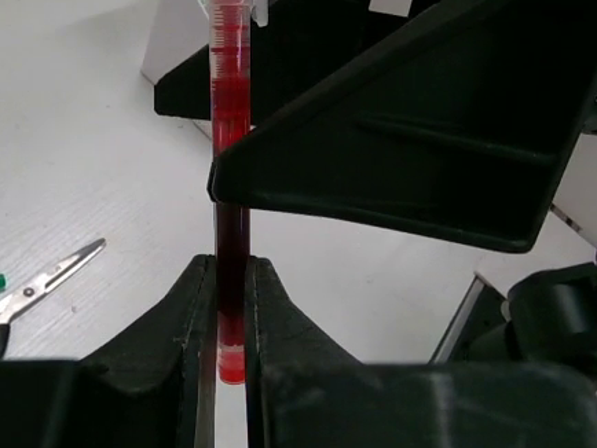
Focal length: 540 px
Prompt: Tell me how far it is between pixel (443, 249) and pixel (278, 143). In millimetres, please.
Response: 497 millimetres

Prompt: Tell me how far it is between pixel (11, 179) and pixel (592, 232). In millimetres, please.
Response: 675 millimetres

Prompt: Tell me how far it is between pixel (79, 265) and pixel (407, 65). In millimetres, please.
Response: 338 millimetres

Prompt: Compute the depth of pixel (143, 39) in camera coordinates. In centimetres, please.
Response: 55.4 centimetres

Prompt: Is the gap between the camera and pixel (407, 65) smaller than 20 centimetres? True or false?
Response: true

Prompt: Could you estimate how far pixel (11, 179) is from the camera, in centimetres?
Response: 40.3 centimetres

